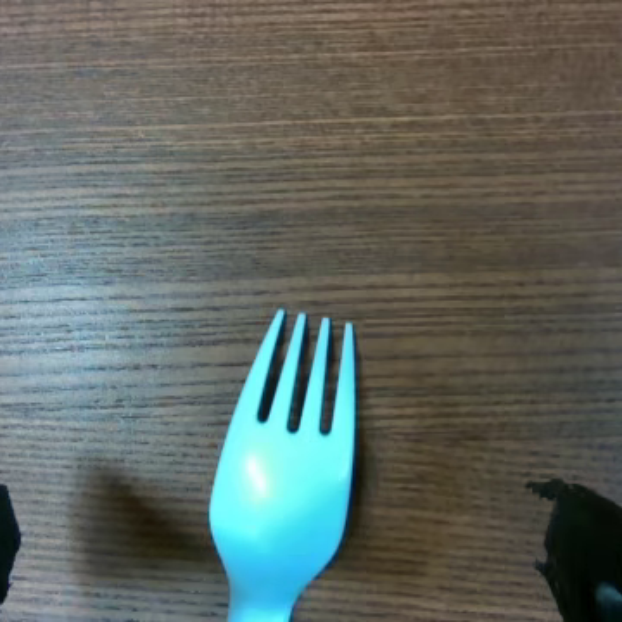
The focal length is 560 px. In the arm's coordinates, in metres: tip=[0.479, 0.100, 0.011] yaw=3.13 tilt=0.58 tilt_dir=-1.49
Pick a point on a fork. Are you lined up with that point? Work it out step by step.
Fork: pixel (285, 469)
Where the gripper would land: (283, 496)
Gap right in the image ≈ 0.001 m
Gap up in the image ≈ 0.005 m
Image right, in the arm's axes = (cos(yaw), sin(yaw)) = (cos(3.13), sin(3.13)) = (-1.000, 0.012)
Image up, in the arm's axes = (-sin(yaw), cos(yaw)) = (-0.012, -1.000)
Move = gap right × image right + gap up × image up = 0.001 × (-1.000, 0.012) + 0.005 × (-0.012, -1.000) = (-0.001, -0.005) m
Goal = tip + move = (0.479, 0.100) + (-0.001, -0.005) = (0.478, 0.095) m
Distance to move = √((-0.001)² + (-0.005)²) = 0.005 m
Lined up (within 0.02 m)? 0.005 < 0.02, so yes
